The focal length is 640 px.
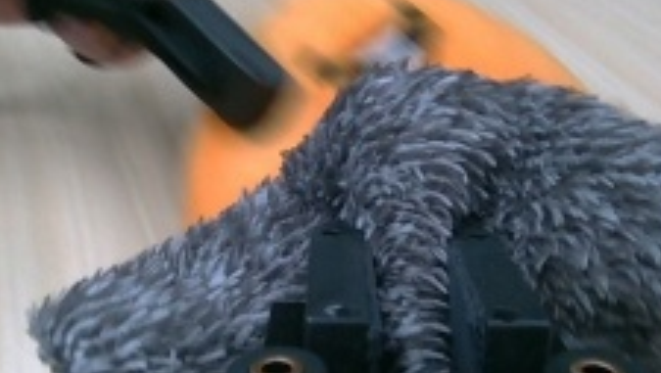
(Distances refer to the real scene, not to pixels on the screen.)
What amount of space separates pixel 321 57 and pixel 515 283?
97 millimetres

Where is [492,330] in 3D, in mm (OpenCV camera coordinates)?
(17, 15, 67)

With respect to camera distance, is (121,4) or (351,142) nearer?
(351,142)

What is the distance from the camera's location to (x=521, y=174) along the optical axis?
9.1 centimetres

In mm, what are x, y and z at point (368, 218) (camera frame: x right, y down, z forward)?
(5, 5, 90)

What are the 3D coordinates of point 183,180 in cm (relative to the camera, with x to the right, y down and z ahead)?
(-6.3, -0.2, 27.8)

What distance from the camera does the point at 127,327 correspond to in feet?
0.28

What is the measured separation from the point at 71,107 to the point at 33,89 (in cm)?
3.0

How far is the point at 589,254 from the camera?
8.7 centimetres

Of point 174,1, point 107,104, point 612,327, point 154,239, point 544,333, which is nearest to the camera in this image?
point 544,333

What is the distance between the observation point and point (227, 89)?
0.15 meters

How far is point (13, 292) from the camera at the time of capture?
23.7 cm

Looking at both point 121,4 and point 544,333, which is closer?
point 544,333

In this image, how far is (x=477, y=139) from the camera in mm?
91

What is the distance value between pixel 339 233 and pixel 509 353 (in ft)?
0.10

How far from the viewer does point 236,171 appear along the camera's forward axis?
0.15 m

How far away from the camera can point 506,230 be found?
91mm

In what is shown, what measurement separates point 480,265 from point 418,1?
10.0cm

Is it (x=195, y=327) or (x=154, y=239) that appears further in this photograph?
(x=154, y=239)

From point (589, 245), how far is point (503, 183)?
0.01m

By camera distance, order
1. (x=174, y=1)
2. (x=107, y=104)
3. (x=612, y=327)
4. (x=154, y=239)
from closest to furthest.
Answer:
(x=612, y=327) < (x=174, y=1) < (x=154, y=239) < (x=107, y=104)

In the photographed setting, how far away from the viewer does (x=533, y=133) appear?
93mm
